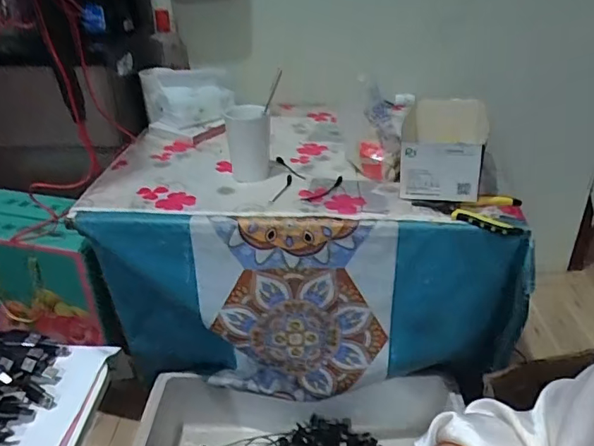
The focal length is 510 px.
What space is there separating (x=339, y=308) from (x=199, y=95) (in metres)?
0.548

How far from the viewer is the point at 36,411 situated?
49.3 centimetres

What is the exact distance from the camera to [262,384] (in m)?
0.948

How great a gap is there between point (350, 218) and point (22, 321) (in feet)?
2.165

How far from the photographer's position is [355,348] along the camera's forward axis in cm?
87.8

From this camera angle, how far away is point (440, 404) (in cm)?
103.0

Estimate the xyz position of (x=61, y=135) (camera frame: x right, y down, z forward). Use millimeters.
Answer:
(-458, -171, 985)

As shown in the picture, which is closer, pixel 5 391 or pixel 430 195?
pixel 5 391

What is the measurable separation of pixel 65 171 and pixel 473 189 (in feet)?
2.544

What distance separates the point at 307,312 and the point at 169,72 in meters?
0.577

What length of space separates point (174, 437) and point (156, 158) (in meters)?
0.565

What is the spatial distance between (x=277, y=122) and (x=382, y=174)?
30.9 centimetres

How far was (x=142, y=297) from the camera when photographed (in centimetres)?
87.4

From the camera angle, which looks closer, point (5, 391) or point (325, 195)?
point (5, 391)

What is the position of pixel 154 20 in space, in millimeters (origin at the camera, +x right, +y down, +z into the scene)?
(-313, -443, 1109)

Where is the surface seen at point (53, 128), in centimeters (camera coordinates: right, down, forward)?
(-47.1, -18.4, 98.1)

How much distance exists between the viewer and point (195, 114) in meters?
1.073

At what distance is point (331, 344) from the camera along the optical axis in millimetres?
876

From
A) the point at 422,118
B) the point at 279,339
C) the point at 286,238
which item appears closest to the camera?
the point at 286,238

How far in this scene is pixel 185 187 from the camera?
2.856ft

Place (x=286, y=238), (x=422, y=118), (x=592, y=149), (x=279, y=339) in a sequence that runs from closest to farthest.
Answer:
(x=286, y=238), (x=279, y=339), (x=422, y=118), (x=592, y=149)

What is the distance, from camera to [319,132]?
44.65 inches

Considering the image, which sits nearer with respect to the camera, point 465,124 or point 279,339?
point 279,339
